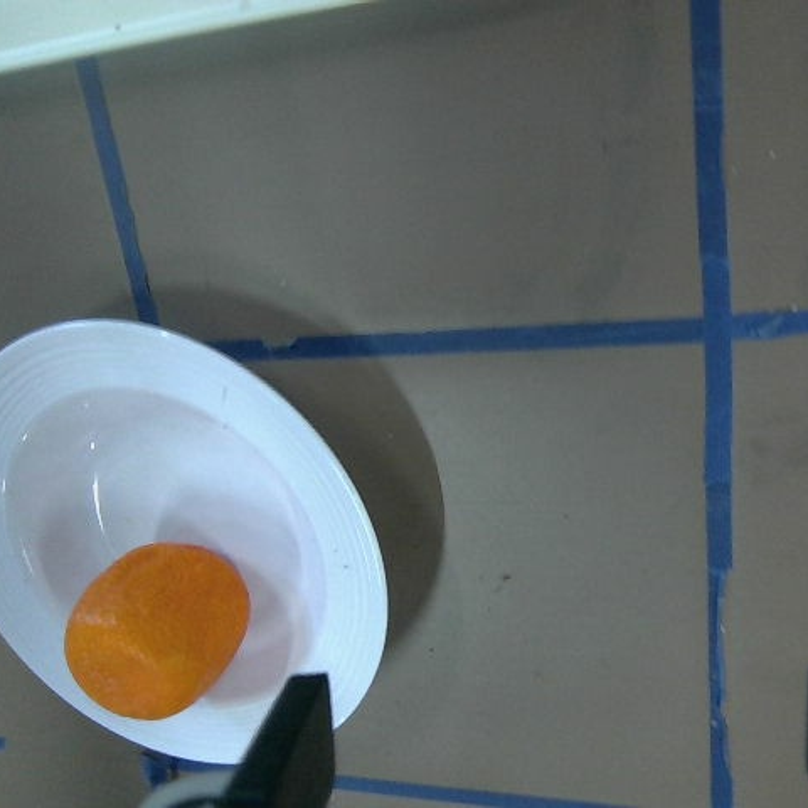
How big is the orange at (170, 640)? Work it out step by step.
Real size: about 6.8 cm
Endpoints: (102, 572), (213, 683)
Size in the image = sqrt((213 - 102)^2 + (683 - 572)^2) = 157 px
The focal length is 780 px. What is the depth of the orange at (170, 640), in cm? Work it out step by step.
Depth = focal length * real size / size in the image = 780 * 6.8 / 157 = 33.8 cm
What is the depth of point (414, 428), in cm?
33.6
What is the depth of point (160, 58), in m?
0.308
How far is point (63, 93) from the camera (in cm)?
32.3
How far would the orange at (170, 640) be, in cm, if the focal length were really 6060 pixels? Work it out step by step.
Depth = focal length * real size / size in the image = 6060 * 6.8 / 157 = 262.5 cm
